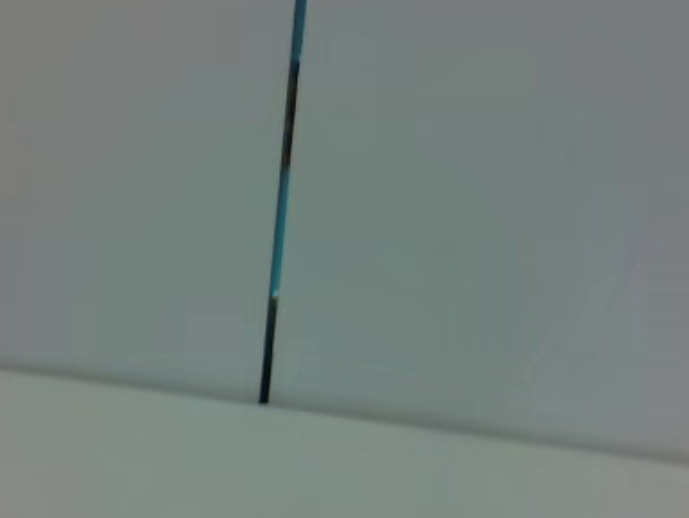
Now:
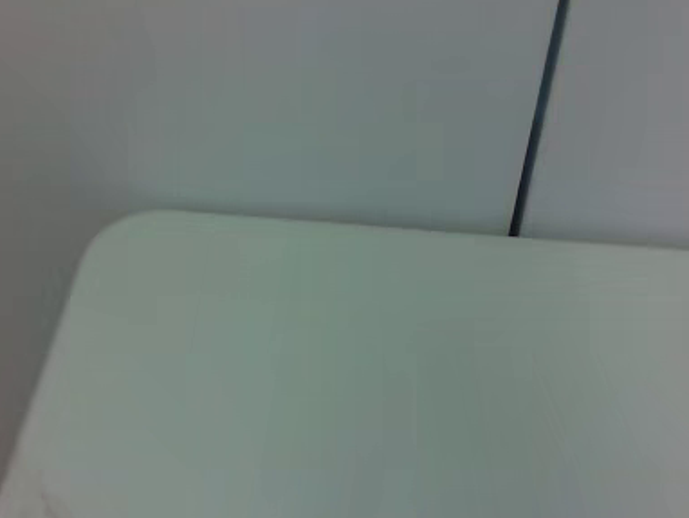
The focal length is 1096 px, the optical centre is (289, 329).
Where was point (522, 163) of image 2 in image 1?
[267, 338]
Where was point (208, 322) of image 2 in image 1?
out of view
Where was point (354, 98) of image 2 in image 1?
[115, 270]
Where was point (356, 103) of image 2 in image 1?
[117, 275]
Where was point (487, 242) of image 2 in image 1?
[239, 408]
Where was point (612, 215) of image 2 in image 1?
[351, 391]
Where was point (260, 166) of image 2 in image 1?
[34, 326]
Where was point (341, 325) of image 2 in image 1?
[85, 474]
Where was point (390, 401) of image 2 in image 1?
out of view
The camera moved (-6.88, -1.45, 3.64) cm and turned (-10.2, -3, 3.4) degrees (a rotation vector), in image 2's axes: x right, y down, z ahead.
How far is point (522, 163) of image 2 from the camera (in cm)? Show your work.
In image 1: (267, 338)
Lens distortion: small
With the camera's turn undone = (267, 338) rotated by (10.2, 3, -3.4) degrees = (319, 141)
Shift in x = 319 - 522 = -203 px
Pixels from centre = 319 - 289 = 30 px
Depth = (focal length * move right - pixels from centre * move ahead) / shift = (1096 * (-6.88) - 30 * 3.64) / (-203) = (-7540.48 - 109.2) / (-203) = -7649.68 / (-203) = 37.7 cm
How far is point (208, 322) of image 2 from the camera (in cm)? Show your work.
In image 1: out of view, so can't triangulate
Estimated depth ~ 36.8 cm
